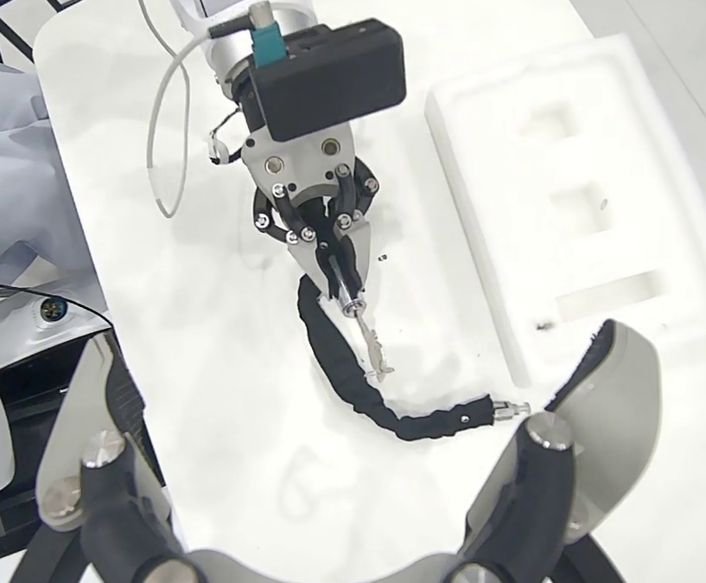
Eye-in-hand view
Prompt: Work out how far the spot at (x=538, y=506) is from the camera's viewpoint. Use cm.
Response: ~7.2 cm

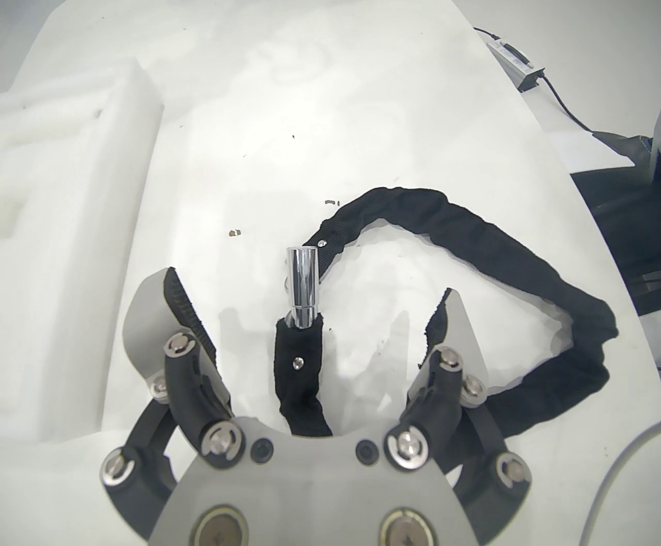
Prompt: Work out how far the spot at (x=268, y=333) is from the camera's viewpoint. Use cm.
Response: ~16.9 cm

